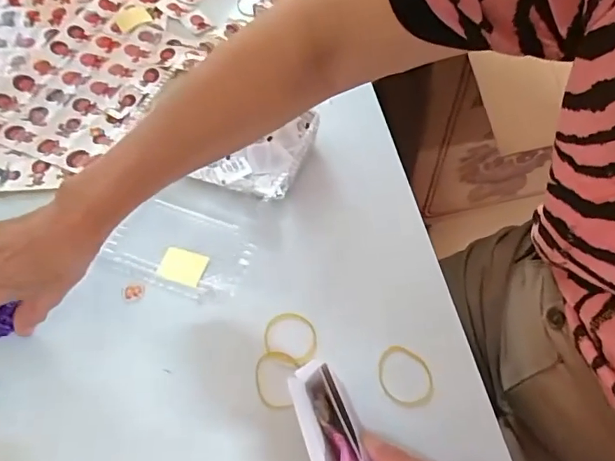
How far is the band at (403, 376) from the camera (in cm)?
40.2
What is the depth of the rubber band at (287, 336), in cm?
41.4
